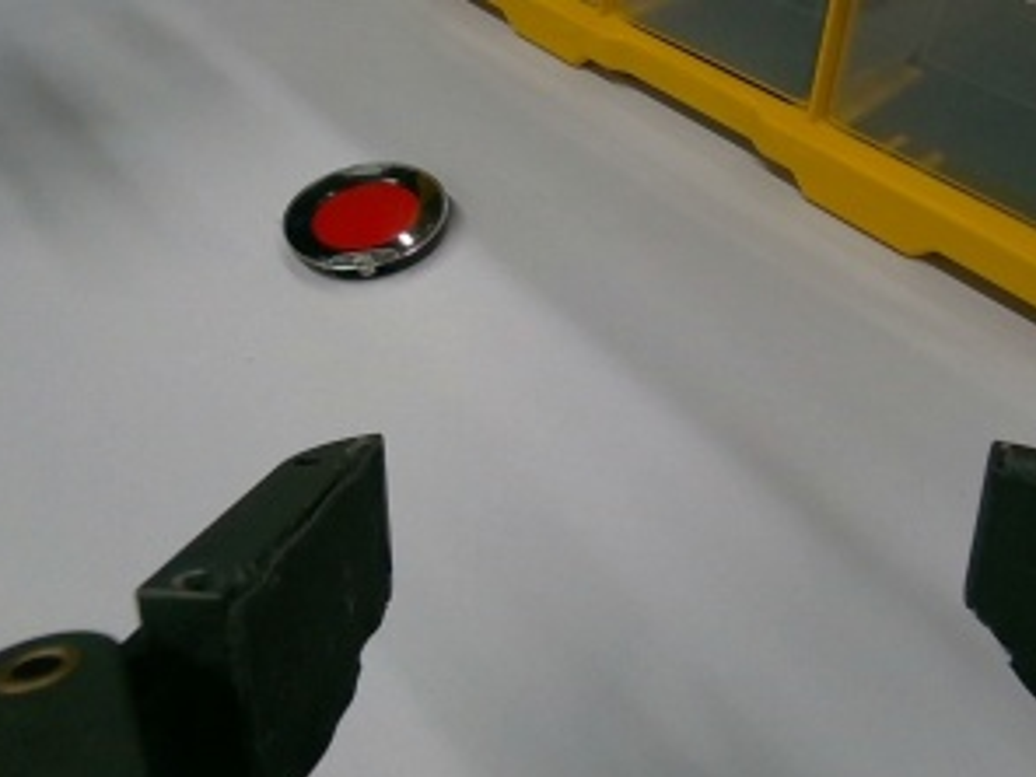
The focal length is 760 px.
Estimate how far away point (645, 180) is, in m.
0.309
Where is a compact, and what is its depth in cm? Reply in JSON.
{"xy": [365, 218], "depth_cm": 28.9}
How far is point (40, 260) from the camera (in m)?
0.295
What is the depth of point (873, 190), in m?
0.273
